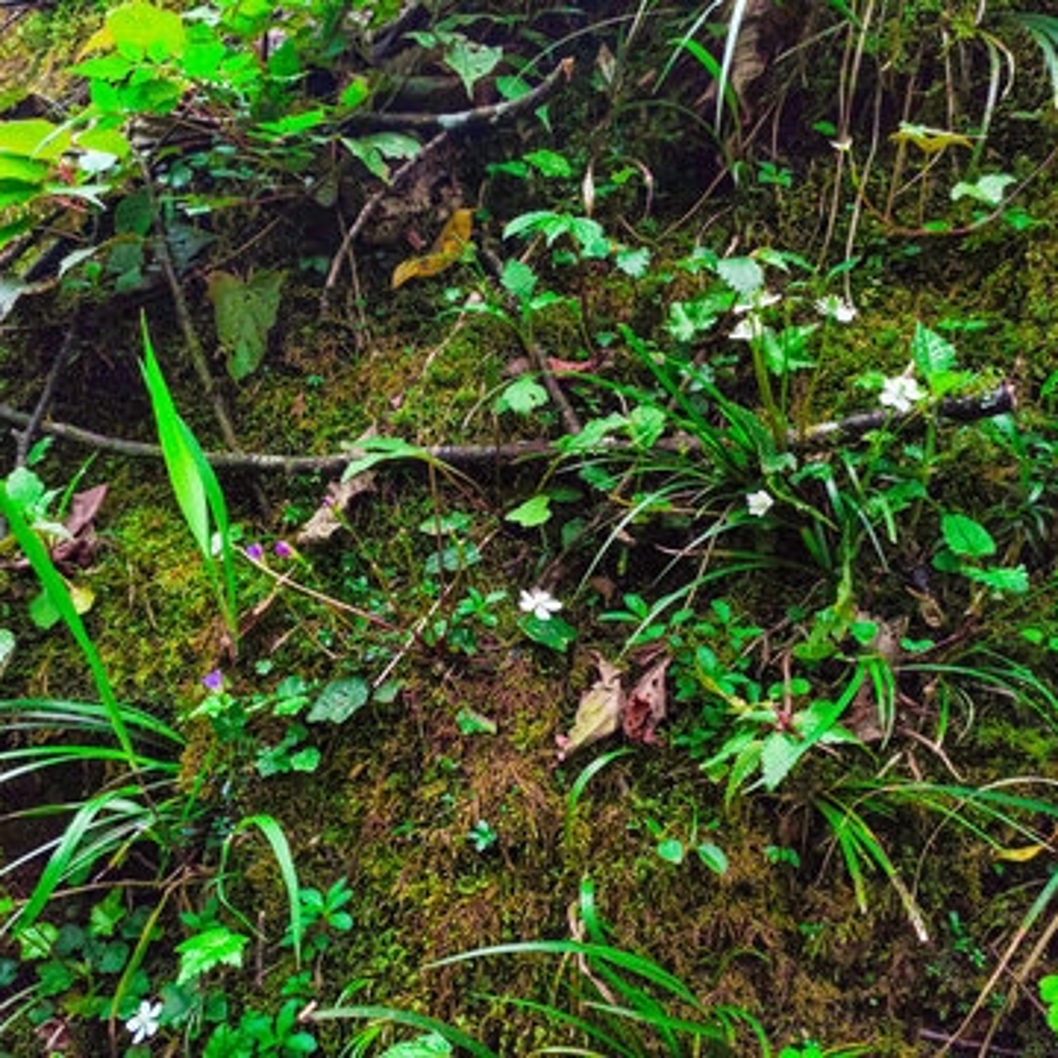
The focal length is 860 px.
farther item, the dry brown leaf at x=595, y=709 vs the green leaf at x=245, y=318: The green leaf.
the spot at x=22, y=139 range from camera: 0.426 meters.
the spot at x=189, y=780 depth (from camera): 0.386 meters.
